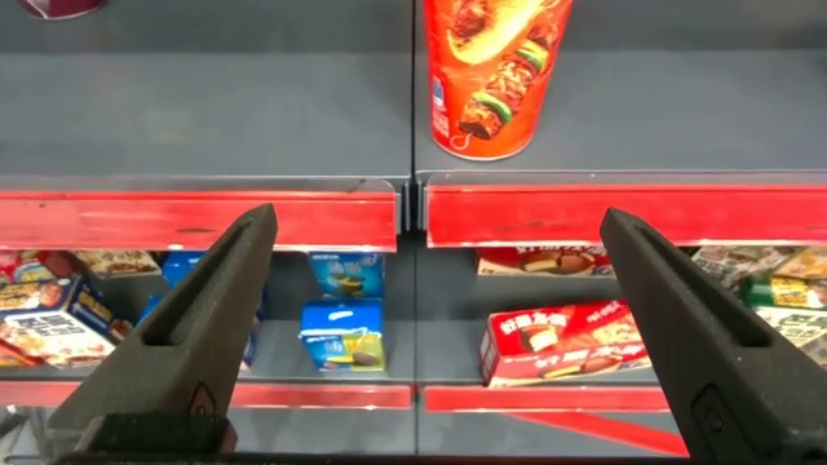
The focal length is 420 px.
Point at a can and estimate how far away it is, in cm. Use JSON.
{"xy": [495, 38], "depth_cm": 19.9}
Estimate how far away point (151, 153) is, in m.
0.288
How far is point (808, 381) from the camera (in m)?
0.069
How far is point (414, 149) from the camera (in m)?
0.272
